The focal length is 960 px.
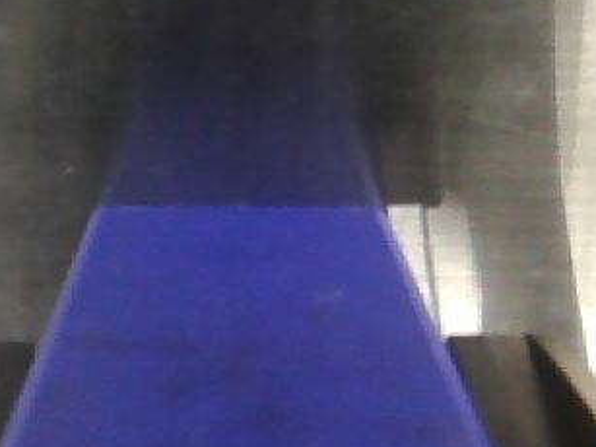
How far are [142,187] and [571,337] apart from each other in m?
0.071

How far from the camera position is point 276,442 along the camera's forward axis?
0.269 feet

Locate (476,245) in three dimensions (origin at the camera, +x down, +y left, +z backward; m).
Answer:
(0.003, -0.027, -0.151)

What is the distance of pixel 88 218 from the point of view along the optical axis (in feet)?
0.476

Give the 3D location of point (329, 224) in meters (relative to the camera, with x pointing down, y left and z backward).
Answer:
(0.000, -0.004, -0.139)

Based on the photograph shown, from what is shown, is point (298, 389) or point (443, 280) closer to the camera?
point (298, 389)

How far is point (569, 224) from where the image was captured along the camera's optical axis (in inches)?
5.93

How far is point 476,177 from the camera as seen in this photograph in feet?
0.482

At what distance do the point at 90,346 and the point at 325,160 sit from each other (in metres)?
0.057

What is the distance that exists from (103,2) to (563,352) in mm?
76

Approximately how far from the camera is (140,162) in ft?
0.467

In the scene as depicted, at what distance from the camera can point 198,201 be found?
14.5cm

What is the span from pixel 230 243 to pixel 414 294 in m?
0.029

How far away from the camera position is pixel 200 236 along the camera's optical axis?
0.439 feet

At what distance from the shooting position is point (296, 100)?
14.1 cm

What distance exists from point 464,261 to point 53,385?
0.080 metres

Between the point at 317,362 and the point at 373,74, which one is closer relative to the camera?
the point at 317,362

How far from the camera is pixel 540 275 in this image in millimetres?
153

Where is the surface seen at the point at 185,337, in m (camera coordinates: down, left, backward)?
(0.012, 0.012, -0.102)
